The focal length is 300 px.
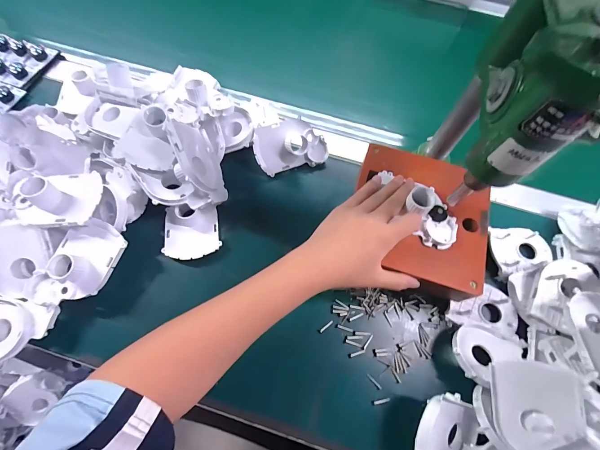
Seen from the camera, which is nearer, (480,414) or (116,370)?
(116,370)

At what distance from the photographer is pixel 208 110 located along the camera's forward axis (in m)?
0.39

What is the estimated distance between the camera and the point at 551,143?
18.9 cm

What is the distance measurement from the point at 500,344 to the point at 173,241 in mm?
399

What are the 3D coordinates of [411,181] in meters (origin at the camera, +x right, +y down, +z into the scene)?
(0.127, -0.049, 0.342)

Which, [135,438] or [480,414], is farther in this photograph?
[480,414]

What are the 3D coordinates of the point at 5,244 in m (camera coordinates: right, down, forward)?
(-0.319, 0.022, 0.324)

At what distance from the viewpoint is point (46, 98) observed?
0.46 metres

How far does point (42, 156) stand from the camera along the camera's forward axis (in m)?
0.35

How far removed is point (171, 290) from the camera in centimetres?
36.0

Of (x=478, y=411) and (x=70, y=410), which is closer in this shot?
(x=70, y=410)

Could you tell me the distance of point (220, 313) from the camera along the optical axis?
0.909 ft

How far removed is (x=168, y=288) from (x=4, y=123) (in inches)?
10.20

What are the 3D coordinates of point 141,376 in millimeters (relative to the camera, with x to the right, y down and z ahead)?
(-134, 128, 253)

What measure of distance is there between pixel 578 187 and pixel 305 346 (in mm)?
865

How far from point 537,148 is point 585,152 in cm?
79.4

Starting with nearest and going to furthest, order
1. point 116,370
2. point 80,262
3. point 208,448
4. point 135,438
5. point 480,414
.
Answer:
point 135,438 < point 116,370 < point 480,414 < point 80,262 < point 208,448

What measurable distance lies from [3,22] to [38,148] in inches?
45.04

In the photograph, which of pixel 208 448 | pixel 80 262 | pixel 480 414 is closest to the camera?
pixel 480 414

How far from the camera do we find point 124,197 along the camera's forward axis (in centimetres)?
33.9

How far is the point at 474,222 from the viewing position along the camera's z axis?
333 millimetres

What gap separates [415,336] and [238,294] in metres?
0.21

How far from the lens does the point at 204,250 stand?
0.37 metres
